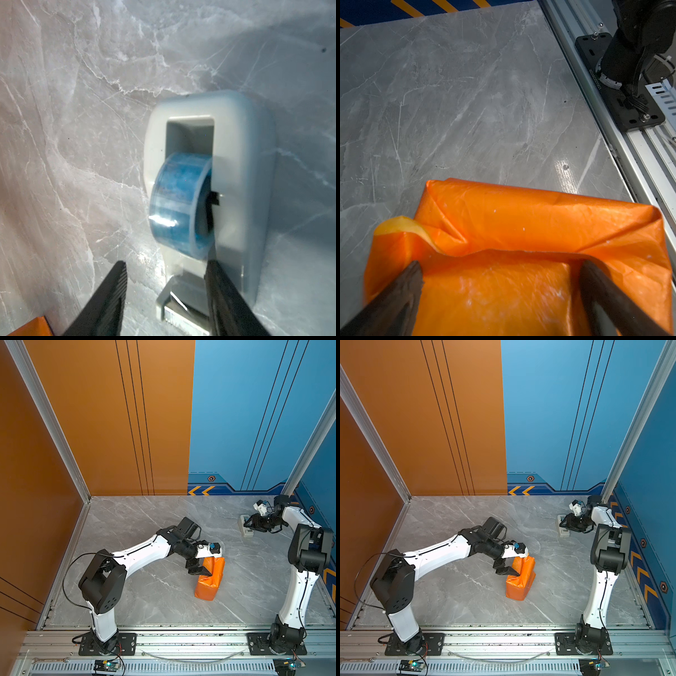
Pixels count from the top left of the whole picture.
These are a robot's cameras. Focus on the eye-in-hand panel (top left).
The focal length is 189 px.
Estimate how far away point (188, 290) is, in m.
0.104
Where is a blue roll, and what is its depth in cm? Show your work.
Location: (178, 203)
Endpoints: (149, 205), (211, 207)
Size in pixels = √((211 - 149)² + (207 - 205)²) = 62 px
True size ≈ 2.6 cm
Distance = focal length · true size / size in pixels = 189 · 2.6 / 62 = 7.9 cm
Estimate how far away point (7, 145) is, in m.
0.331
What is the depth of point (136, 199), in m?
0.169
